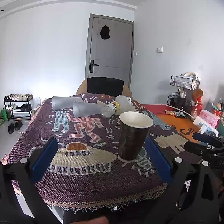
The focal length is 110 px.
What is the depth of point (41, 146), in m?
0.31
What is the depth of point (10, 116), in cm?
171.3
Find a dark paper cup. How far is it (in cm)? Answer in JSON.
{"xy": [132, 136], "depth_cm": 23.9}
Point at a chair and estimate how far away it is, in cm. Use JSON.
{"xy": [104, 86], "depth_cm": 91.4}
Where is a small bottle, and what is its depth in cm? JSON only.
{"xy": [110, 110], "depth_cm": 54.4}
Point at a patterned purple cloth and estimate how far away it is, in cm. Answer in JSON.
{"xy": [83, 177], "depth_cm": 22.6}
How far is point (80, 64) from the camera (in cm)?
182.9
